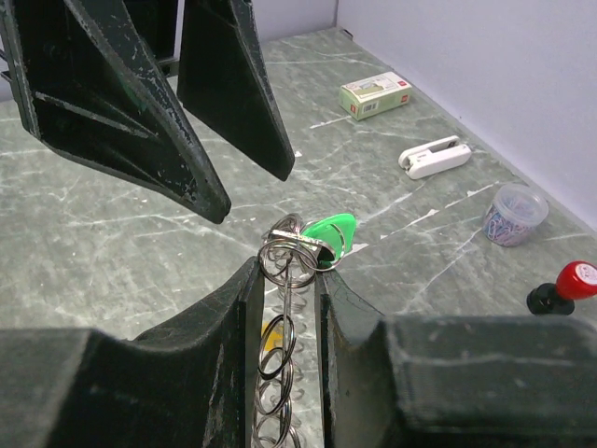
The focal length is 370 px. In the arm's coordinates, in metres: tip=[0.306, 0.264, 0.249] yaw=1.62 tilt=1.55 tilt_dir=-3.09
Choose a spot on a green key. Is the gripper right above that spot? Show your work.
Green key: pixel (322, 231)
Spot straight below the gripper: (297, 262)
Gap right in the picture ≈ 0.008 m
Gap up in the picture ≈ -0.001 m
Picture right, in the arm's axes = (cos(yaw), sin(yaw)) = (cos(1.62), sin(1.62)) = (-0.049, 0.999)
Picture up, in the arm's axes = (-sin(yaw), cos(yaw)) = (-0.999, -0.049)
Move = gap right × picture right + gap up × picture up = 0.008 × (-0.049, 0.999) + (-0.001) × (-0.999, -0.049) = (0.001, 0.008) m
New position = tip + move = (0.306, 0.264) + (0.001, 0.008) = (0.307, 0.272) m
Distance to move = √(0.001² + 0.008²) = 0.008 m
Lined up (within 0.02 m)? 0.008 < 0.02, so yes
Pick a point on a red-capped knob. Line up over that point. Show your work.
Red-capped knob: pixel (576, 279)
Spot straight below the gripper: (297, 262)
Gap right in the picture ≈ 0.273 m
Gap up in the picture ≈ 0.097 m, ignoring height (the point only appears below the landing spot because of the viewpoint)
Picture right, in the arm's axes = (cos(yaw), sin(yaw)) = (cos(1.62), sin(1.62)) = (-0.049, 0.999)
Picture up, in the arm's axes = (-sin(yaw), cos(yaw)) = (-0.999, -0.049)
Move = gap right × picture right + gap up × picture up = 0.273 × (-0.049, 0.999) + 0.097 × (-0.999, -0.049) = (-0.110, 0.268) m
New position = tip + move = (0.306, 0.264) + (-0.110, 0.268) = (0.196, 0.532) m
Distance to move = √((-0.110)² + 0.268²) = 0.290 m
Already lined up (within 0.02 m)? 0.290 ≥ 0.02, so no
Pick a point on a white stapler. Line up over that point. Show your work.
White stapler: pixel (423, 161)
Spot straight below the gripper: (297, 262)
Gap right in the picture ≈ 0.176 m
Gap up in the picture ≈ 0.304 m
Picture right, in the arm's axes = (cos(yaw), sin(yaw)) = (cos(1.62), sin(1.62)) = (-0.049, 0.999)
Picture up, in the arm's axes = (-sin(yaw), cos(yaw)) = (-0.999, -0.049)
Move = gap right × picture right + gap up × picture up = 0.176 × (-0.049, 0.999) + 0.304 × (-0.999, -0.049) = (-0.312, 0.161) m
New position = tip + move = (0.306, 0.264) + (-0.312, 0.161) = (-0.006, 0.425) m
Distance to move = √((-0.312)² + 0.161²) = 0.351 m
Already lined up (within 0.02 m)? 0.351 ≥ 0.02, so no
